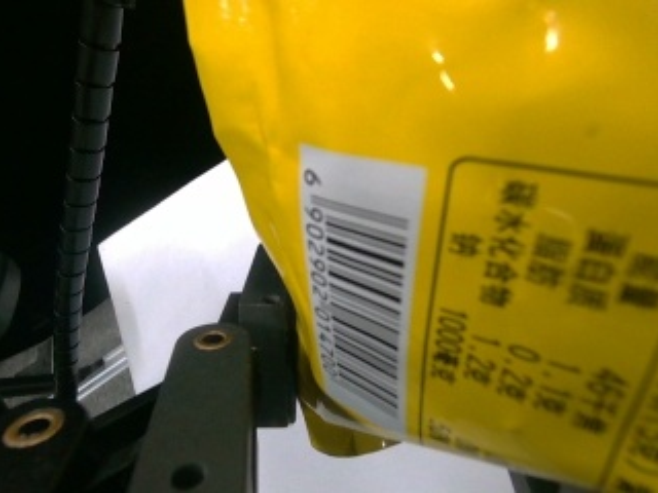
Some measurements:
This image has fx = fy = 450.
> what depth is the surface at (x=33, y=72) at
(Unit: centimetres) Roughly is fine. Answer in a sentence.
The surface at (x=33, y=72) has a depth from the camera of 67 cm.
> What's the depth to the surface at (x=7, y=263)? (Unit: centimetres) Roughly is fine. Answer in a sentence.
From the viewpoint of this photo, the surface at (x=7, y=263) is 27 cm away.
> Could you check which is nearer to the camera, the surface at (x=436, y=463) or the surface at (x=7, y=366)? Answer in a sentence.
Of the surface at (x=436, y=463) and the surface at (x=7, y=366), the one in front from the camera's view is the surface at (x=436, y=463).
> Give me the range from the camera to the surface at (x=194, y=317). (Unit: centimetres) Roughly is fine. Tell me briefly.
The surface at (x=194, y=317) is at a depth of 30 cm.
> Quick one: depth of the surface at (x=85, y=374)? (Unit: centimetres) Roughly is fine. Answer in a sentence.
The camera is separated from the surface at (x=85, y=374) by 124 cm.
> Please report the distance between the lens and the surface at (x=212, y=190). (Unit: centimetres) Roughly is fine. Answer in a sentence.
Along the camera's viewing axis, the surface at (x=212, y=190) is 39 cm out.
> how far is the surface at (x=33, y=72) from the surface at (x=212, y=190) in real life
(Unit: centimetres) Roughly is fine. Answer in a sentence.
Measured point to point, the surface at (x=212, y=190) and the surface at (x=33, y=72) are 50 cm apart.
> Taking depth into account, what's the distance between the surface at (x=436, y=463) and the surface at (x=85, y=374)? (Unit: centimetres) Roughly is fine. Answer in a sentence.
A straight line from the surface at (x=436, y=463) to the surface at (x=85, y=374) would be 130 cm long.
